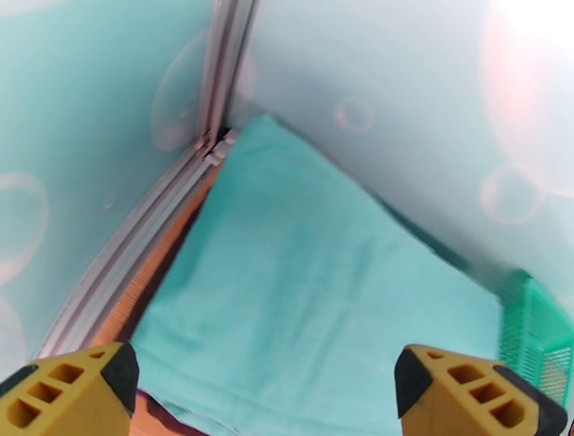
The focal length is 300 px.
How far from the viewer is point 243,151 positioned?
0.260m

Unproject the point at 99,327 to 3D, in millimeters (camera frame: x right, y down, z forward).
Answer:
(-172, 109, 255)

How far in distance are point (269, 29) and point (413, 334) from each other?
0.345m

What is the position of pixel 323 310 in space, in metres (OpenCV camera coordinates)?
(0.042, 0.071, 0.225)

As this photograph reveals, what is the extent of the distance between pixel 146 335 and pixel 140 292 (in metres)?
0.059

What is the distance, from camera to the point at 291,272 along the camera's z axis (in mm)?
232

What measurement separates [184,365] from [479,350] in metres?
0.300

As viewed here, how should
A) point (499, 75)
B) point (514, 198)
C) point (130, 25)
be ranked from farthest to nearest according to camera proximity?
point (514, 198)
point (499, 75)
point (130, 25)

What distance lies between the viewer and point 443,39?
0.668ft

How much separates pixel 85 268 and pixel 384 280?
321 mm

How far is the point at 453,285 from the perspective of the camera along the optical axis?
259mm

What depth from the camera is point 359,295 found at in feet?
0.769

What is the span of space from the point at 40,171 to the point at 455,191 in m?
0.435

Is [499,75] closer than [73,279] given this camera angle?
Yes

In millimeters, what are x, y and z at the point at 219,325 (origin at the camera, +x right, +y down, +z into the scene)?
(-36, 77, 210)

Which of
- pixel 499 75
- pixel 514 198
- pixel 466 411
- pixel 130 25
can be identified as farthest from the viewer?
pixel 514 198

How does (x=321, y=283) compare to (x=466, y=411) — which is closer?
(x=466, y=411)

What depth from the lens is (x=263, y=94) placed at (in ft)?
1.198

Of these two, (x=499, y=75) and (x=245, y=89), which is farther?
(x=245, y=89)

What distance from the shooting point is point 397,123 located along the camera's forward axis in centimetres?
30.6

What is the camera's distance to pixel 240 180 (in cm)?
25.0

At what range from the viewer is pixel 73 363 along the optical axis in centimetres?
6.4

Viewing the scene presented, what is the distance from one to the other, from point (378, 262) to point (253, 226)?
11.1cm
